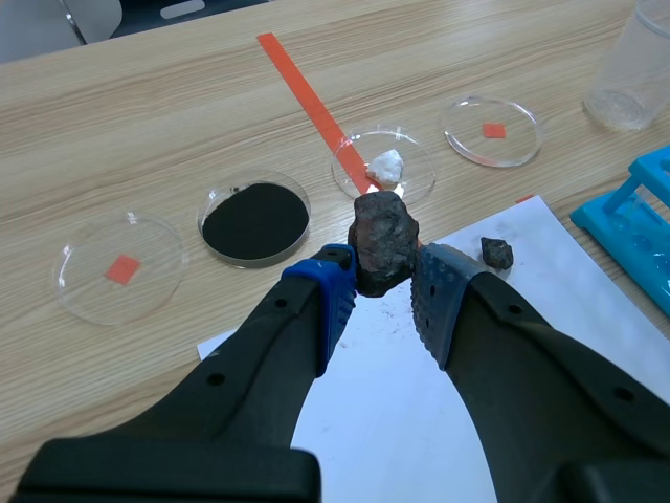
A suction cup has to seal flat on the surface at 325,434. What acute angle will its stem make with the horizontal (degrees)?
89°
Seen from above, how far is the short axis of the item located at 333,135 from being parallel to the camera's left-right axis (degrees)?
28°
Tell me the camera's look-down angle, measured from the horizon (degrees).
58°
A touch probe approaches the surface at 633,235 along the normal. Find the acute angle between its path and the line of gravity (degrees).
5°
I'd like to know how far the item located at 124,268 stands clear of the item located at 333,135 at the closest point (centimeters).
17.8 cm
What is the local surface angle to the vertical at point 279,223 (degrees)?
88°
